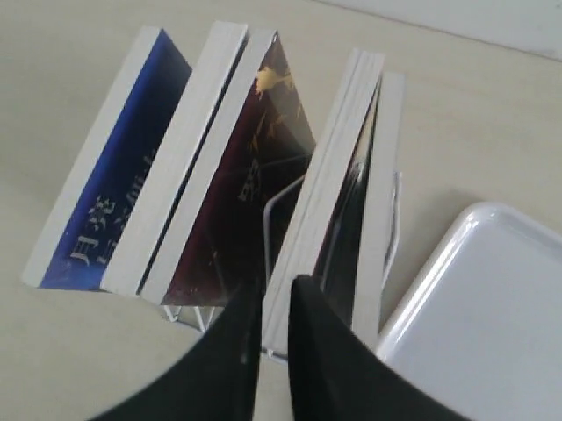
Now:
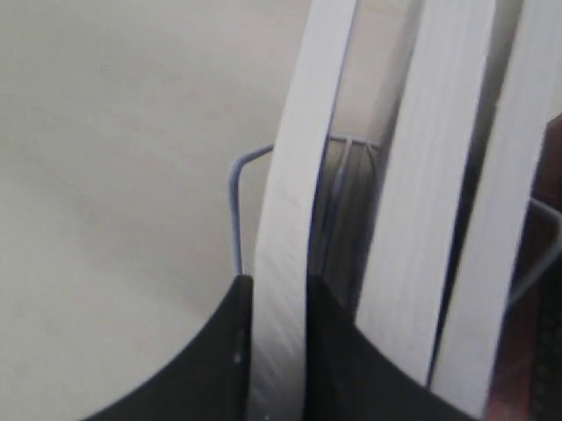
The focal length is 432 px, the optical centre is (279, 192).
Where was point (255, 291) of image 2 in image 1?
moved
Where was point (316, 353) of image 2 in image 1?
on the gripper
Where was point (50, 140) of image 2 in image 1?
[34, 154]
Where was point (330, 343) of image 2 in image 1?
on the gripper
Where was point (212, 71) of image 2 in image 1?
hidden
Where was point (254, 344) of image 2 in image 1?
moved
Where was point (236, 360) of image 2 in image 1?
on the gripper
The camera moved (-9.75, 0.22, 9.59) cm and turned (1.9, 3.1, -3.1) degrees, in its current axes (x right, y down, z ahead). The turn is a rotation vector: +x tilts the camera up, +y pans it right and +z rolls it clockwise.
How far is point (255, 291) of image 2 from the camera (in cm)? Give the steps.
In image 1: it moved, so can't triangulate
Estimated depth ≈ 9.1 cm
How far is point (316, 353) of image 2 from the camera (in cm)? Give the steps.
In image 1: it moves with the camera, so can't triangulate
Estimated depth ≈ 8.5 cm
